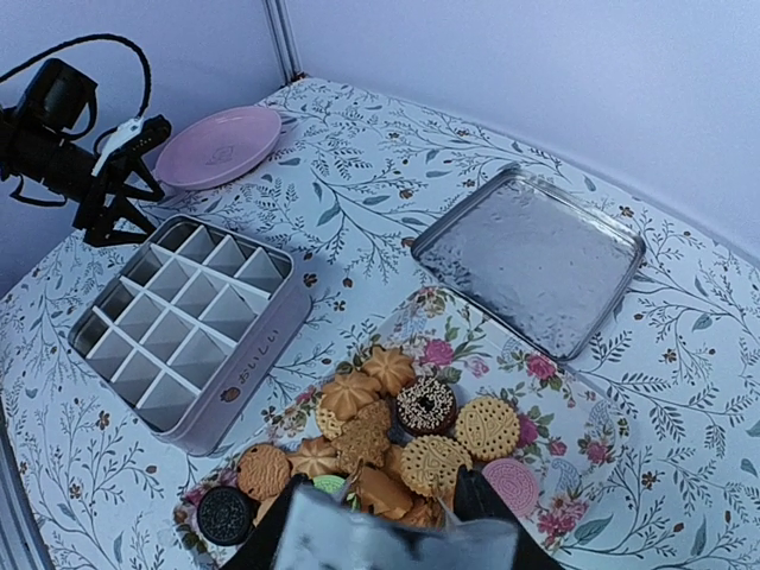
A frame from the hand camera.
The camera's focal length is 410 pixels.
Looking down the gripper's axis, the fingertips are behind the divided box at x=185, y=331 by 20.7 centimeters.
Compared with the jaws, the floral tray at x=574, y=430 is off to the right.
Counting only the direction the gripper points, the floral tray at x=574, y=430 is ahead of the jaw tips by 13.0 centimeters.
Compared with the fingertips, the divided box at x=185, y=331 sits off to the side by 16.7 centimeters to the left.
